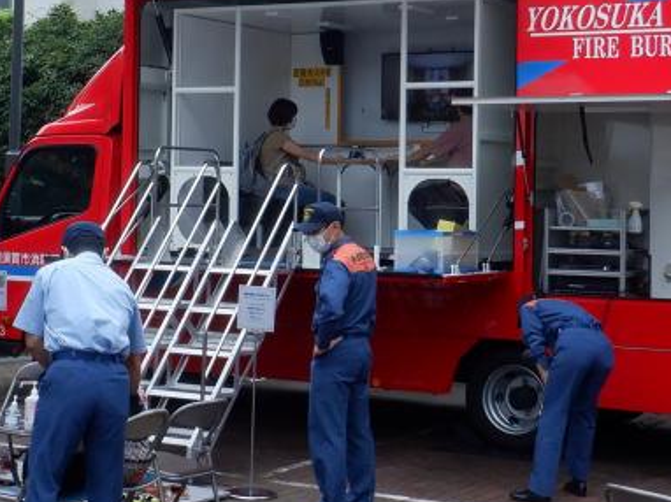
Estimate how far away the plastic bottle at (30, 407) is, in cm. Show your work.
Endpoints: (36, 382), (26, 431)
Actual span ≈ 27.9 cm
Apparent span = √((36 − 26)² + (431 − 382)²) = 50 px
Focal length ≈ 1520 px
Depth = focal length × actual span ÷ apparent span = 1520 × 27.9 ÷ 50 = 848.2 cm
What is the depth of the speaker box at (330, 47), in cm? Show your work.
Endpoints: (332, 28), (332, 65)
Actual span ≈ 32.7 cm
Apparent span = 65 − 28 = 37 px
Depth = focal length × actual span ÷ apparent span = 1520 × 32.7 ÷ 37 = 1343.4 cm
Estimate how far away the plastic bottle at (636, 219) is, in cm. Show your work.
Endpoints: (635, 201), (635, 234)
Actual span ≈ 24.4 cm
Apparent span = 234 − 201 = 33 px
Depth = focal length × actual span ÷ apparent span = 1520 × 24.4 ÷ 33 = 1123.9 cm
